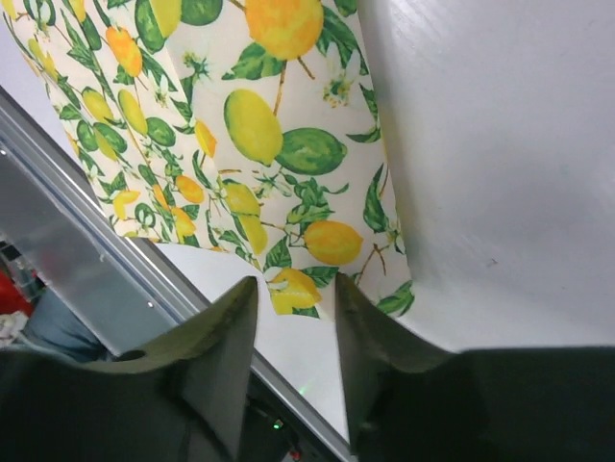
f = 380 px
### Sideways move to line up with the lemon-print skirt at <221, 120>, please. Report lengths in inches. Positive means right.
-1.0

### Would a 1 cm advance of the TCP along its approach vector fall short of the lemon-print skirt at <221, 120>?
yes

